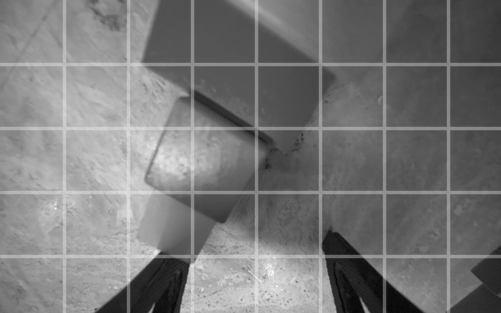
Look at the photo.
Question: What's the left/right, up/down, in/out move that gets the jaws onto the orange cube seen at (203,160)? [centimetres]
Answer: 1.7 centimetres left; 6.1 centimetres up; 1.2 centimetres back

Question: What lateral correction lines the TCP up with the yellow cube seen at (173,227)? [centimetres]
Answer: 3.4 centimetres left

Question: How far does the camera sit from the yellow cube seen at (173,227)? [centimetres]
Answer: approximately 7.2 centimetres

